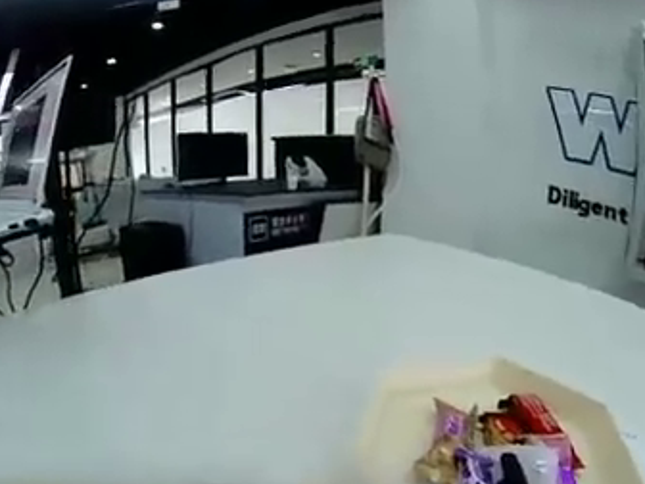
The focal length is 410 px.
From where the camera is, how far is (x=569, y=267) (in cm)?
214.3

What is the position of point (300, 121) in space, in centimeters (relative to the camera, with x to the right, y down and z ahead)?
(-18.4, -120.9, 392.6)

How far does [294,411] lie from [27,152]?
0.583 meters

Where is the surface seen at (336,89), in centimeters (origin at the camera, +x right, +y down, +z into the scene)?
(17.1, -143.3, 359.0)

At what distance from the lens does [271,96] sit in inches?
162.27

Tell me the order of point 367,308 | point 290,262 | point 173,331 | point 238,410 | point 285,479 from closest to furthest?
point 285,479
point 238,410
point 173,331
point 367,308
point 290,262

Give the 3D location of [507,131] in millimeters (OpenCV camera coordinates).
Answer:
(1146, -737, 2275)

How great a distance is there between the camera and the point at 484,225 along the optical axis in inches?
93.68

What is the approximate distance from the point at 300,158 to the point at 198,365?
215.0 cm

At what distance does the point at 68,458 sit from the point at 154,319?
0.806ft

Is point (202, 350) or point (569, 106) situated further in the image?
point (569, 106)

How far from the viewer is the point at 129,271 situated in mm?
2358

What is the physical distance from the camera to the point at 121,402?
27.3 centimetres

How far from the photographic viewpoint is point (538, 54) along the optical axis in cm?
207.8

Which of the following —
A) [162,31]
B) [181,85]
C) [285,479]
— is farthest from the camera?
[181,85]

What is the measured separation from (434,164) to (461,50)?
2.537 feet

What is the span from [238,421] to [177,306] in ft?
0.850

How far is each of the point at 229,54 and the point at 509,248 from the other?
12.165 ft

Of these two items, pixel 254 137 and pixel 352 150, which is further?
pixel 254 137

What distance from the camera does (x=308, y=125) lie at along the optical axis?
3.869 meters

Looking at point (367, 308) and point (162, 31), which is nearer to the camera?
point (367, 308)

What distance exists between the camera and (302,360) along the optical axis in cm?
36.7

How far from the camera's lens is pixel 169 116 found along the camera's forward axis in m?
5.365
